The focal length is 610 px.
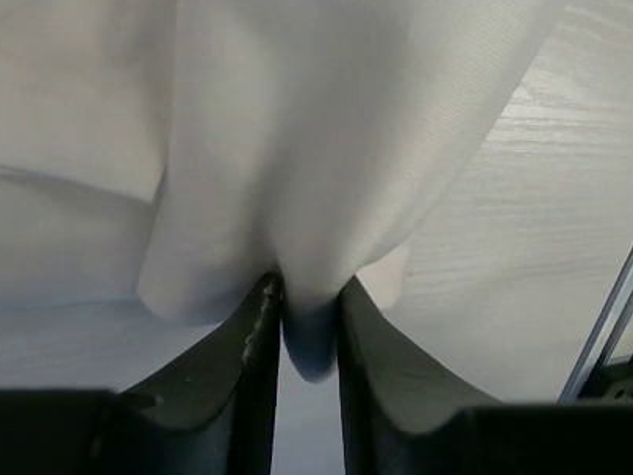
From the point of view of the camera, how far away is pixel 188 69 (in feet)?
0.42

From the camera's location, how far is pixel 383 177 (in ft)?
0.41

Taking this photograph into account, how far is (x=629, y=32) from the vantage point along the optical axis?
202mm

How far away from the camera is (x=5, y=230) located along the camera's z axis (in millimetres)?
138

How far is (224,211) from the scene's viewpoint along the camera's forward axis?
0.14 meters

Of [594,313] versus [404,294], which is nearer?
[404,294]

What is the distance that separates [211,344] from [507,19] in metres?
0.08

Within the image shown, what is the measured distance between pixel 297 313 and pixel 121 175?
0.171 ft

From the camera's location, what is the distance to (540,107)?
0.20m

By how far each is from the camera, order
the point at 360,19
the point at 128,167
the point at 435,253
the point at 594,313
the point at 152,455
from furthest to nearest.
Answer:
the point at 594,313 > the point at 435,253 > the point at 128,167 > the point at 360,19 > the point at 152,455

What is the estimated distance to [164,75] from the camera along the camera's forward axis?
13.3 centimetres

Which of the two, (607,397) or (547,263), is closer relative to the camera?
(547,263)

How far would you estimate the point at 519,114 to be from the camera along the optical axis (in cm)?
19.7

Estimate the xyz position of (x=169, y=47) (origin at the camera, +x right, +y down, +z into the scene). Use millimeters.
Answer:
(-32, -41, 131)

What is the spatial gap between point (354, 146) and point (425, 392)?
2.36 inches

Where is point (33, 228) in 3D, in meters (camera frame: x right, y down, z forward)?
(-0.065, -0.002, 0.141)

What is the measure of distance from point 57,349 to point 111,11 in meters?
0.09

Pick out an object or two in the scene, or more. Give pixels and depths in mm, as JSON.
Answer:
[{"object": "white t-shirt", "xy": [350, 66], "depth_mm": 122}]
